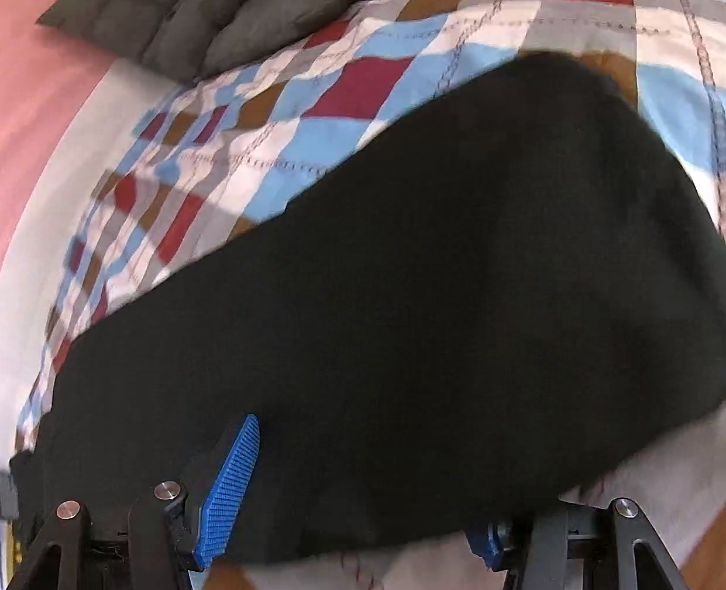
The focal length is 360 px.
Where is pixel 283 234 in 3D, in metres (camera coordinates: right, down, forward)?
(-0.034, -0.027, 0.154)

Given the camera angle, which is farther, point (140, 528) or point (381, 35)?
point (381, 35)

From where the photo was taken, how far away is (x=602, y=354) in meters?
0.073

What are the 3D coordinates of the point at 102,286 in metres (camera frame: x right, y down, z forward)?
(-0.370, -0.021, 0.419)

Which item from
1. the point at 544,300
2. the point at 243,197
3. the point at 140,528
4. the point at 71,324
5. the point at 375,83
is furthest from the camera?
the point at 71,324

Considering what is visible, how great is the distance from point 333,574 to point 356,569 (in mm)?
11

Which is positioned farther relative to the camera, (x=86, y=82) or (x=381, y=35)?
(x=86, y=82)

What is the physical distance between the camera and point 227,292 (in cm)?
16.0

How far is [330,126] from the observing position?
22.3cm

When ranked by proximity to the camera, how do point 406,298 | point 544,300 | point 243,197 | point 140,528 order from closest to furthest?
point 140,528 < point 544,300 < point 406,298 < point 243,197

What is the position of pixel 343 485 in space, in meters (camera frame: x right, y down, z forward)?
(-0.005, 0.059, 0.100)

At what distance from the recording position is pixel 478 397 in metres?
0.086

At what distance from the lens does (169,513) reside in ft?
0.201

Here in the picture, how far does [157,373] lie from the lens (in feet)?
0.516

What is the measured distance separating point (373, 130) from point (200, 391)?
0.558 feet

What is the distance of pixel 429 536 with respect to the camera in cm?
8.1

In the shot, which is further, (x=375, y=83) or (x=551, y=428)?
(x=375, y=83)

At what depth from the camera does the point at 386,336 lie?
0.360 feet

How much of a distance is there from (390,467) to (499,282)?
2.38 inches

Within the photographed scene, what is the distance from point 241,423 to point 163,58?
722 mm

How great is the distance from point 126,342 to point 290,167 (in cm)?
15.3

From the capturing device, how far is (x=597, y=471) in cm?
6.4

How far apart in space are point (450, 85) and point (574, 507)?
0.205m
